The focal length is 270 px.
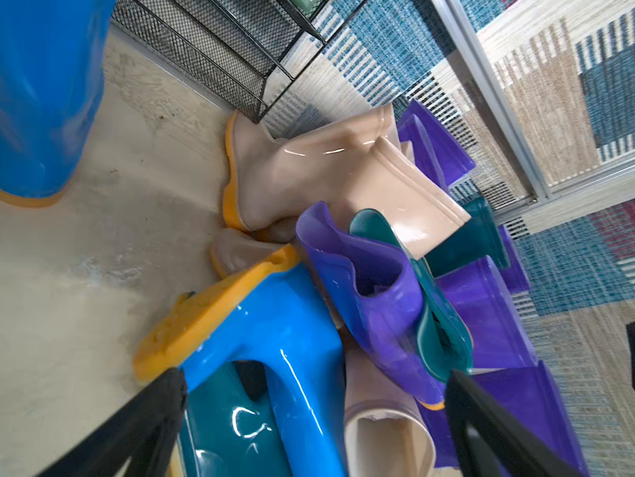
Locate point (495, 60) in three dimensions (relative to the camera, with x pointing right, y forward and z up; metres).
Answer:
(0.332, 0.489, 0.311)

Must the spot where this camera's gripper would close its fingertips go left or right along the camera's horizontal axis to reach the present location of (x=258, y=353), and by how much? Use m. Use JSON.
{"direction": "left", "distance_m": 0.056}

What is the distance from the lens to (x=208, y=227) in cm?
40.5

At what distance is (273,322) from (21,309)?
0.753 feet

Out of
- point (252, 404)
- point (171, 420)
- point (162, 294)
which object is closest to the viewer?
point (171, 420)

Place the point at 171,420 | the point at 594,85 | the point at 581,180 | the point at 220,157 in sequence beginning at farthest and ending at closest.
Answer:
the point at 581,180
the point at 594,85
the point at 220,157
the point at 171,420

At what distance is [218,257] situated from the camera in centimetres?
36.5

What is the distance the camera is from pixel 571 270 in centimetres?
71.6

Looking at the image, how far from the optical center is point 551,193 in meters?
0.78

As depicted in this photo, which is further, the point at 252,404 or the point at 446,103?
the point at 446,103

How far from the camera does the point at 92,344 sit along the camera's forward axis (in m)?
0.27

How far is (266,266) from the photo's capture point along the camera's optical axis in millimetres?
242

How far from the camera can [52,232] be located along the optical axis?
0.28 metres

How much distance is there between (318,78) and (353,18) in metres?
0.11

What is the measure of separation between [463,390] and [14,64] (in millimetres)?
250

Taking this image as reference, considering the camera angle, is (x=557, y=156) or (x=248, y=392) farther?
(x=557, y=156)

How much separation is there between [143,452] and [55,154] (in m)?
0.25

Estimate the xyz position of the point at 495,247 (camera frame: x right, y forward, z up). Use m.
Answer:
(0.370, 0.556, -0.016)

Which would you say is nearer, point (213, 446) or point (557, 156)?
point (213, 446)

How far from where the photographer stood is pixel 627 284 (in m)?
0.63

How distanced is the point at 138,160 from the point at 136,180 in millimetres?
31

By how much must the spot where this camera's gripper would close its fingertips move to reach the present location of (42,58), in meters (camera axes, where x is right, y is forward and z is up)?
(-0.147, 0.042, 0.138)

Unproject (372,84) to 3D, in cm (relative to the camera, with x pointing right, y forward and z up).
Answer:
(11.0, 53.0, 29.2)

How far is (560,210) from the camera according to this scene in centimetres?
77.0

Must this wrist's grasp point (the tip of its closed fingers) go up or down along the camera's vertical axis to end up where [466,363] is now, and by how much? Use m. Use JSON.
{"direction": "down", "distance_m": 0.057}

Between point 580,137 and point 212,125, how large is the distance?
0.84 m

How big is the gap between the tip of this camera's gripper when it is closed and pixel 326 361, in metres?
0.25
